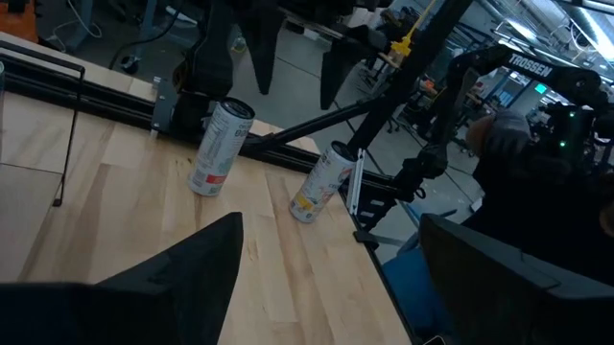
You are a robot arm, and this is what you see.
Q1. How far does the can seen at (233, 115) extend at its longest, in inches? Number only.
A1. 6.5

